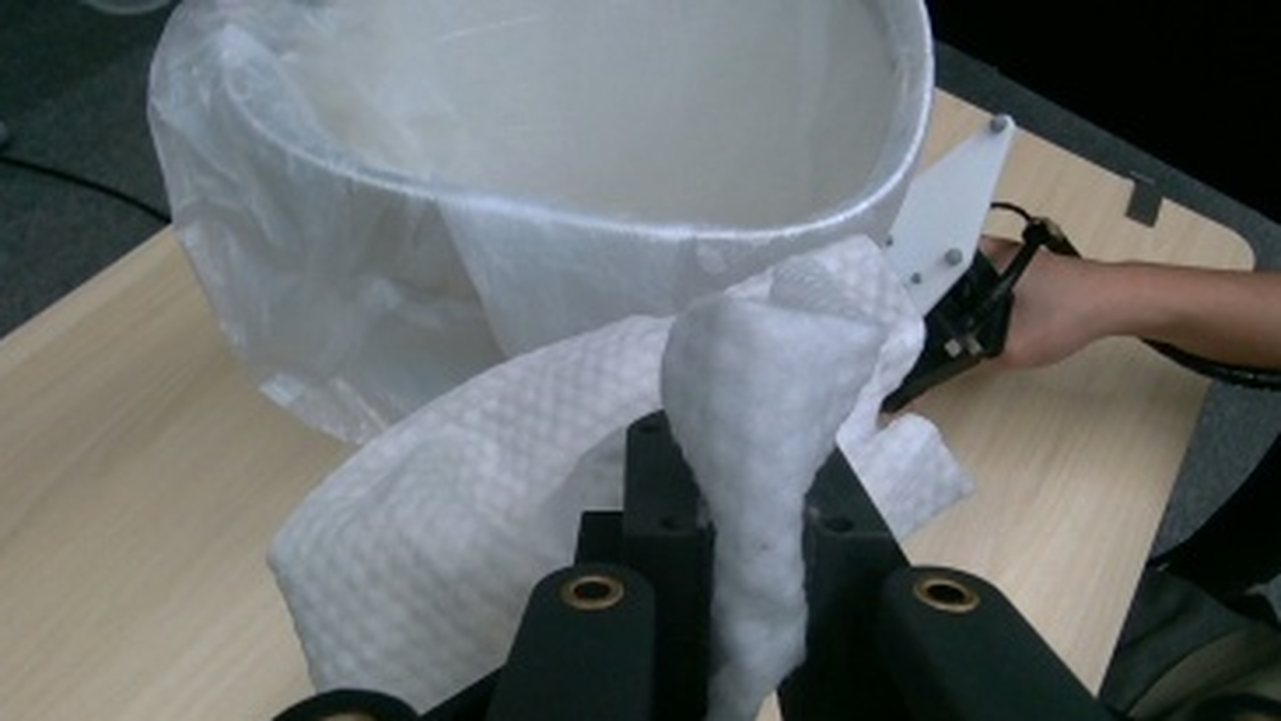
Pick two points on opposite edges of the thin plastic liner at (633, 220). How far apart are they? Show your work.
Actual size ≈ 20.8 cm
Endpoints: (176, 220), (894, 220)
Size in pixels = 894 - 176 = 718 px
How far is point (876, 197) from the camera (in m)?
0.201
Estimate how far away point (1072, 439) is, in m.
0.456
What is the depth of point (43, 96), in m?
1.431
